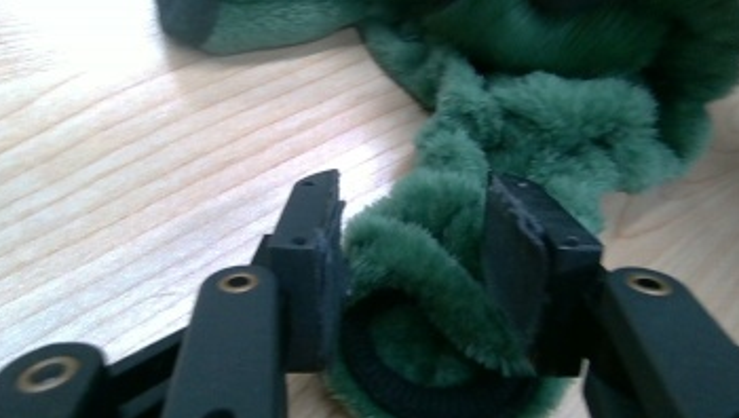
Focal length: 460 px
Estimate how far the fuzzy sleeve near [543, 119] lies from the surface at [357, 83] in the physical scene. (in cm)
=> 6.3 cm
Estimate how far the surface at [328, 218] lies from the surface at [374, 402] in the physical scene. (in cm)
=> 4.2 cm
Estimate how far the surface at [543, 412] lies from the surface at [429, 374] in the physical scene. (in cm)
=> 2.4 cm
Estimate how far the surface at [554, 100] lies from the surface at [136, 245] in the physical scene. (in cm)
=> 11.0 cm
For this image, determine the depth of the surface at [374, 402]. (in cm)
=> 9.6 cm
